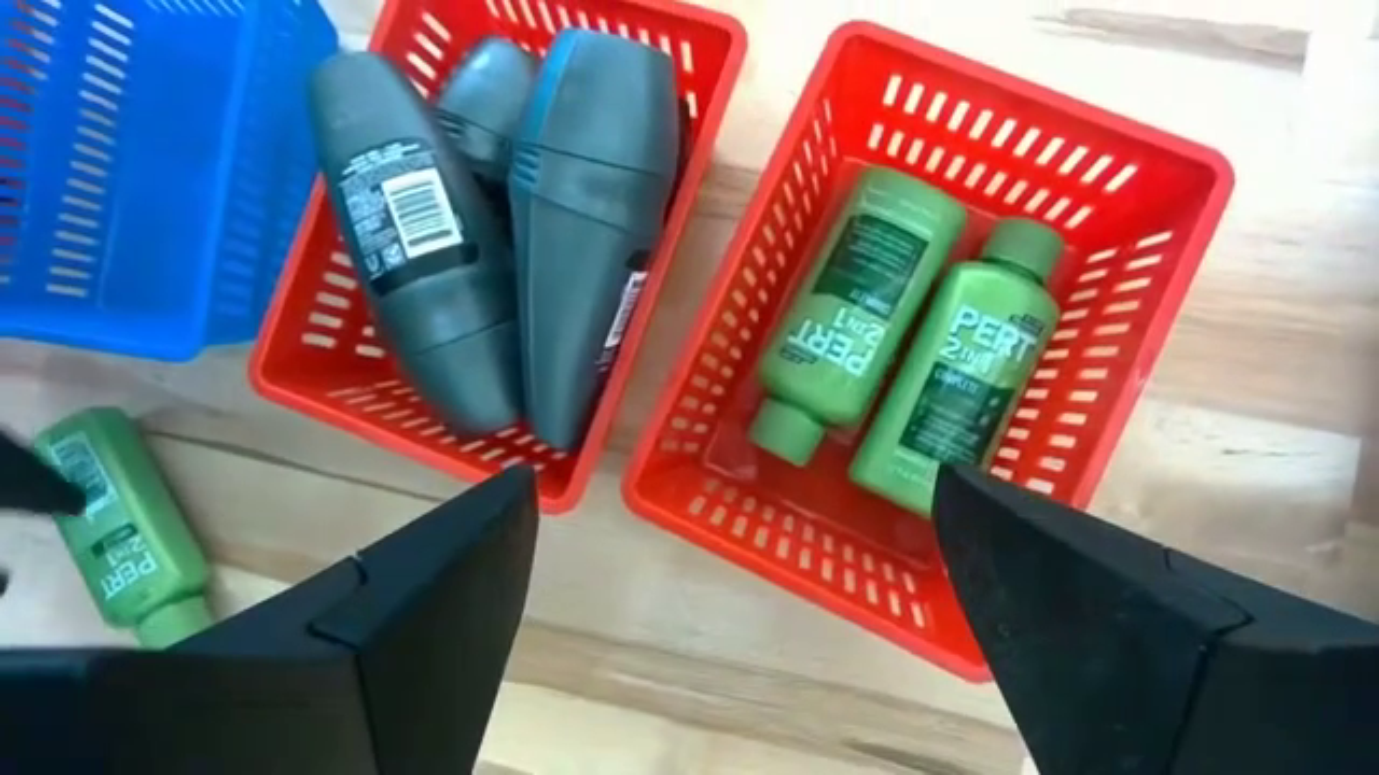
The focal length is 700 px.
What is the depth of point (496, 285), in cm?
20.2
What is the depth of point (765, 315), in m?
0.245
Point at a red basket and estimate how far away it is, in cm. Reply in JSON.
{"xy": [908, 108], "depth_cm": 21.5}
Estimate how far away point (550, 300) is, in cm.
18.2
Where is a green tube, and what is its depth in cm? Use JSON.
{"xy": [897, 227], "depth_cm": 22.0}
